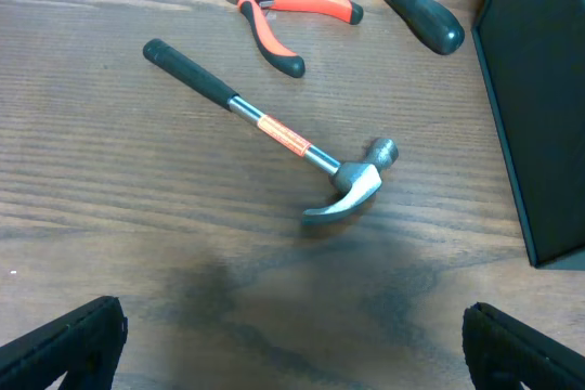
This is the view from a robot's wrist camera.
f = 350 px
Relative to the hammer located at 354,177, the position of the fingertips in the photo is lower.
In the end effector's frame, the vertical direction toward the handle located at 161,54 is up.
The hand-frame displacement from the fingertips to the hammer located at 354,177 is 1 inch to the right, 0 inches up and 4 inches forward.
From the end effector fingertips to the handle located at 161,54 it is 8 inches.
